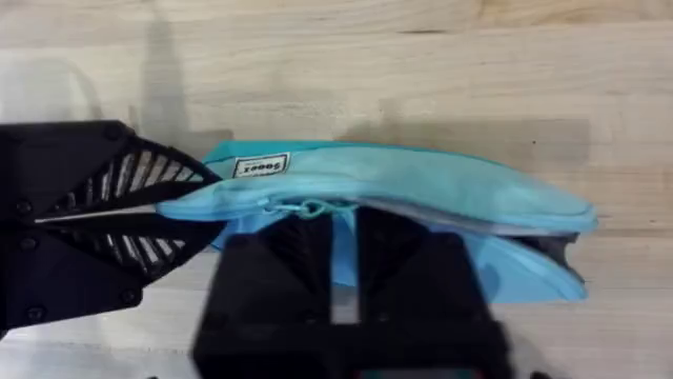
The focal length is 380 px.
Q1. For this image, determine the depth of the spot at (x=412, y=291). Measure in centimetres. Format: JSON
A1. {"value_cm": 12.2}

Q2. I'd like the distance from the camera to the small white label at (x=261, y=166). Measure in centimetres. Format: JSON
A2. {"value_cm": 22.8}

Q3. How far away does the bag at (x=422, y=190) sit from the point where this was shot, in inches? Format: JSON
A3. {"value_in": 7.8}

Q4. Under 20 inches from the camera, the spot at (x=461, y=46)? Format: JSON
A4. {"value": true}

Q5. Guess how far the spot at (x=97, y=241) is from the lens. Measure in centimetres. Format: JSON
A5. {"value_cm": 17.8}

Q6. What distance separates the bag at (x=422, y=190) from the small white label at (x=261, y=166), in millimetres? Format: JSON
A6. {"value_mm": 95}

